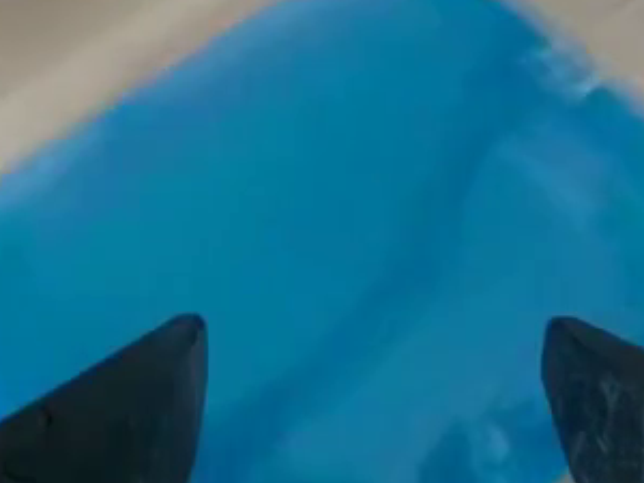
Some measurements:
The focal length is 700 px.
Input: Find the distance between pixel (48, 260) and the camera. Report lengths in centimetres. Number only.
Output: 16.1
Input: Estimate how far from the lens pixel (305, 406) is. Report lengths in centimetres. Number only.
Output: 14.9
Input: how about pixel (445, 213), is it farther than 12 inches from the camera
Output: no
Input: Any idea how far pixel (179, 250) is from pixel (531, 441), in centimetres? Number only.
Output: 9.0
